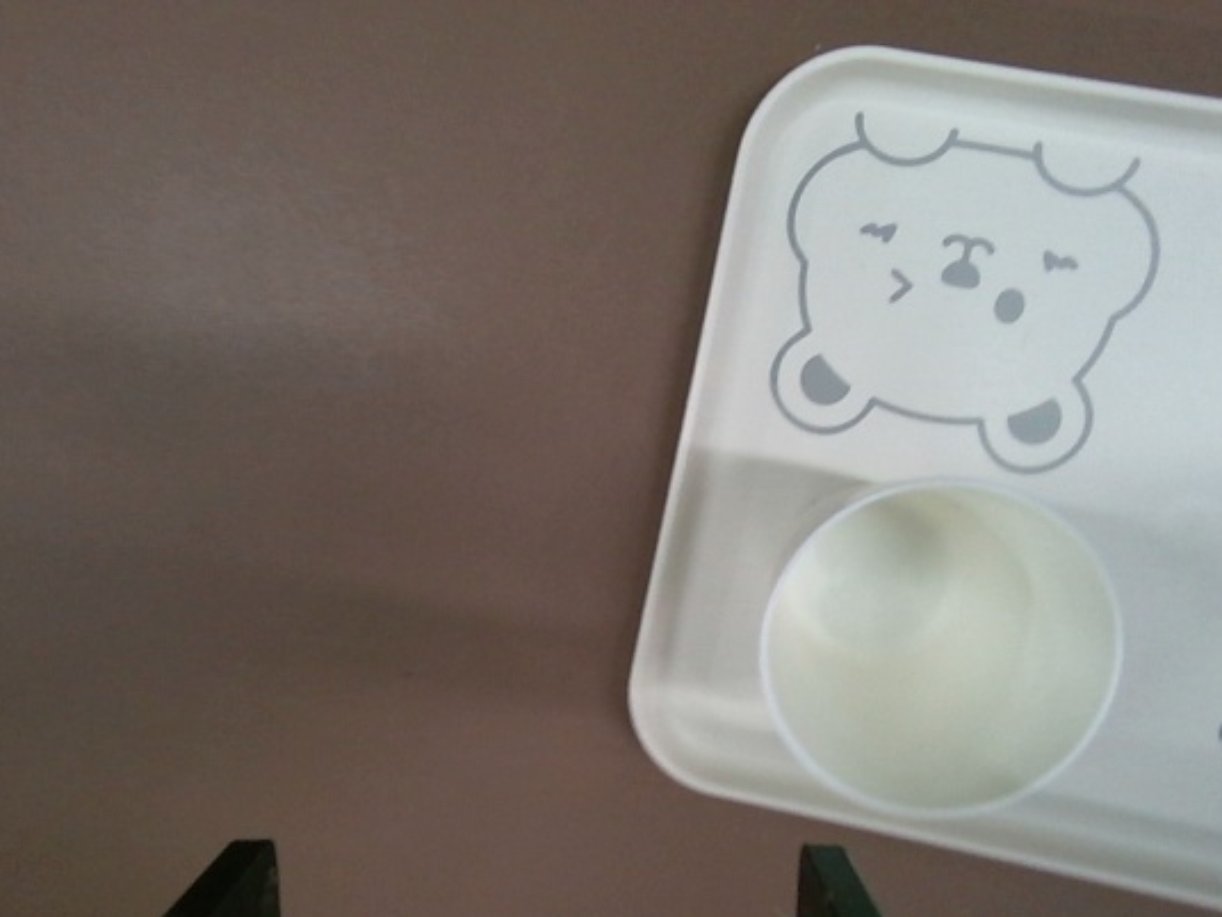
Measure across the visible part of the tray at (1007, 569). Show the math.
Real size ≈ 22.5 cm
Endpoints: (965, 850), (1081, 83)
Size in pixels = √((1081 - 965)² + (850 - 83)²) = 776 px
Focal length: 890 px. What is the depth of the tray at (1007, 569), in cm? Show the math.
Depth = focal length × real size / size in pixels = 890 × 22.5 / 776 = 25.8 cm
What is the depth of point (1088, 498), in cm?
26.1
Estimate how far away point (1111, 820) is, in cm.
27.6
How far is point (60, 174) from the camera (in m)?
0.286
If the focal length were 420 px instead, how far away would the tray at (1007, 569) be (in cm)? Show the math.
Depth = focal length × real size / size in pixels = 420 × 22.5 / 776 = 12.2 cm
